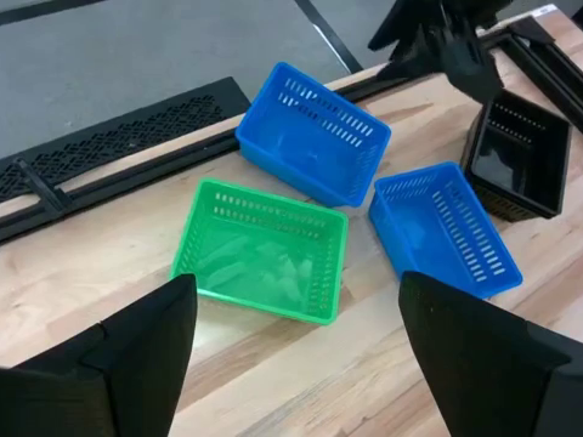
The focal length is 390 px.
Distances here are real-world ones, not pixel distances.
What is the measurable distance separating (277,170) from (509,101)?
337mm

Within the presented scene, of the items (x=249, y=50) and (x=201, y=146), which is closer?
(x=201, y=146)

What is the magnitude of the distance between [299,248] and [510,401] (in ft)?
1.239

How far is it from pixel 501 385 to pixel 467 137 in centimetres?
56.6

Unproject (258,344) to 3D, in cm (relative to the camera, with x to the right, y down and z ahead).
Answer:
(-3.4, 12.6, 39.2)

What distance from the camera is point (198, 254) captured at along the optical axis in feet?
1.349

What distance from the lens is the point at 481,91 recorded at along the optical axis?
0.317m

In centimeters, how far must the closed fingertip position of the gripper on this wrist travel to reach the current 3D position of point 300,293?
32.0

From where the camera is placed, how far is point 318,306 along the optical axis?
15.80 inches

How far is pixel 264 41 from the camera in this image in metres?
1.776

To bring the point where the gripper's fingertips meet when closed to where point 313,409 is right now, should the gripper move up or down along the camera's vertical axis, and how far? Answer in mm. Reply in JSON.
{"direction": "down", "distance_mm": 165}

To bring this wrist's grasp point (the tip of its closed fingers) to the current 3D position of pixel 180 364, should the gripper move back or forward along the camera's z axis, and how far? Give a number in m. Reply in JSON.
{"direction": "back", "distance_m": 0.022}

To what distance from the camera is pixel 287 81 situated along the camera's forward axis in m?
0.471

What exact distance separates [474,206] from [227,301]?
0.297m

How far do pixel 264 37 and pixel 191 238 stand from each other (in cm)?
164.4

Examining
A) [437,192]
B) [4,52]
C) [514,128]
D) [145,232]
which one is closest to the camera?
[145,232]

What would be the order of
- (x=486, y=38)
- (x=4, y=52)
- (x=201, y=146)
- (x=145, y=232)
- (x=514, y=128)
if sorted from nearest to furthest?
(x=145, y=232), (x=201, y=146), (x=514, y=128), (x=486, y=38), (x=4, y=52)

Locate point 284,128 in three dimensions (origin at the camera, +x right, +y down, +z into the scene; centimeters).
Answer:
(-1.0, -11.4, 49.8)

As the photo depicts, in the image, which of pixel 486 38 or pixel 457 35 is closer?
pixel 457 35

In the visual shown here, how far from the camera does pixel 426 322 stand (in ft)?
0.307

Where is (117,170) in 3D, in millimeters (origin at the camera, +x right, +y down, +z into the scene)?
(-193, -53, 422)

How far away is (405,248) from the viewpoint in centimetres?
42.9

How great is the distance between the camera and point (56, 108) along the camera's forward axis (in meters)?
1.401

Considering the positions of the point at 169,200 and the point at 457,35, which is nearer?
the point at 457,35

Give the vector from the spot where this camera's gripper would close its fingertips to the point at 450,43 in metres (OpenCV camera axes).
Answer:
(0.126, -0.162, 0.219)

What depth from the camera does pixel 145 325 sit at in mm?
71

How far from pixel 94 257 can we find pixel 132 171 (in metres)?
0.102
